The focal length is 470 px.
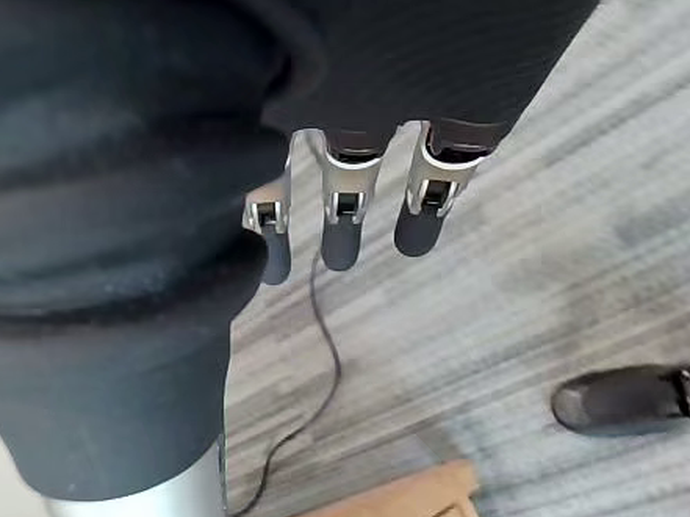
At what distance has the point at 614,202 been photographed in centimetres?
60.9

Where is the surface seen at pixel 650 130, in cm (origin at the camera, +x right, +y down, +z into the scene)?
(34.8, -14.4, 61.3)

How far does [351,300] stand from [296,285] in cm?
10.0

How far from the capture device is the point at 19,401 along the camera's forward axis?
0.169 feet

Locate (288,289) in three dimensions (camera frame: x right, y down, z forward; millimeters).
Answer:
(-92, 50, 765)

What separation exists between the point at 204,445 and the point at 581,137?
67.2 centimetres

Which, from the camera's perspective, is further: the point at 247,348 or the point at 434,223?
the point at 247,348

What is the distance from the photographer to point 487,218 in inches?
25.95

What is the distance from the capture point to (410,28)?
0.067 meters

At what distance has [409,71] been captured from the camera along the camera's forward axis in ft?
0.252

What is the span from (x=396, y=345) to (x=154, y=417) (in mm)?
627

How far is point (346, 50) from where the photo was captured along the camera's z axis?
0.227ft

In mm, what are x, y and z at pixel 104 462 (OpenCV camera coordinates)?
(-32, 27, 57)

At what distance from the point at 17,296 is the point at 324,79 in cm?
5.4

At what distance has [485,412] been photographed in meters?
0.604

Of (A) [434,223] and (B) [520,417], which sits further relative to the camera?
(B) [520,417]

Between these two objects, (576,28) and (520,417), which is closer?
(576,28)

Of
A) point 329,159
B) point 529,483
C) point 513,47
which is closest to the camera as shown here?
point 513,47

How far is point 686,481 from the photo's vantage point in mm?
520

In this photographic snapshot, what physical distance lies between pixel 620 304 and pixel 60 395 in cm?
63.2

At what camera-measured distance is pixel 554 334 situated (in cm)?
59.8

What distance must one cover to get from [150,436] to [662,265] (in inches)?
25.09

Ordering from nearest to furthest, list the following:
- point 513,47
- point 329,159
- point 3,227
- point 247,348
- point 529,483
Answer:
point 3,227
point 513,47
point 329,159
point 529,483
point 247,348
